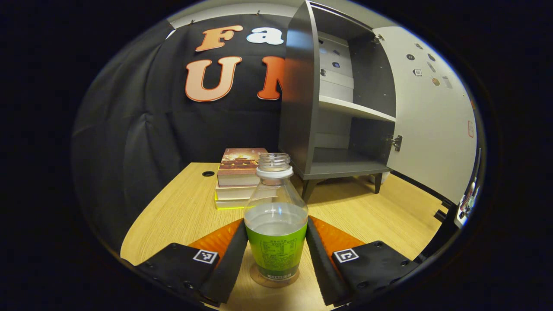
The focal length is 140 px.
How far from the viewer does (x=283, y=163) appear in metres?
0.115

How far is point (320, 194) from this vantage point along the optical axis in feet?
1.454

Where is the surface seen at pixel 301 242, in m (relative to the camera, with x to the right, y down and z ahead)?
(0.026, 0.097, 0.113)

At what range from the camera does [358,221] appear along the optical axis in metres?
0.296

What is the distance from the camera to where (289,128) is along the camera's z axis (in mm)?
433

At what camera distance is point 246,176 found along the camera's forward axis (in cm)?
32.9

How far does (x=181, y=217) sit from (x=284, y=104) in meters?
0.564

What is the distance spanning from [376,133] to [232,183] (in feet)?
1.821

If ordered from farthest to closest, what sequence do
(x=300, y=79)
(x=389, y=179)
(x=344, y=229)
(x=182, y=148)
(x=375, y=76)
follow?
1. (x=182, y=148)
2. (x=389, y=179)
3. (x=375, y=76)
4. (x=300, y=79)
5. (x=344, y=229)

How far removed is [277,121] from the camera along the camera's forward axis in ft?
2.220

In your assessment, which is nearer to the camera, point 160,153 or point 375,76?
point 375,76

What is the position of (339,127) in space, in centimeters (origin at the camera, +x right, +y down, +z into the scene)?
(29.2, -15.5, 57.5)

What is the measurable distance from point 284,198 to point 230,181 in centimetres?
24.1

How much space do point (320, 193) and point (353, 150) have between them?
0.307m

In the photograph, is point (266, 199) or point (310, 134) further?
point (310, 134)

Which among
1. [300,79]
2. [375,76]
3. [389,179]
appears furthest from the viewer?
[389,179]

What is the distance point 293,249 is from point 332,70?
2.452 feet

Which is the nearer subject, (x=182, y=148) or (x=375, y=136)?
(x=375, y=136)

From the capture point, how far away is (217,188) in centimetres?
31.3

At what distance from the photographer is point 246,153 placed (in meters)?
0.473

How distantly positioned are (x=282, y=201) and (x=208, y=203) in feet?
1.096

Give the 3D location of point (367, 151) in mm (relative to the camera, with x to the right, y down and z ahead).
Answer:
(392, -26, 502)

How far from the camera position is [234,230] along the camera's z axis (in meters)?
0.109
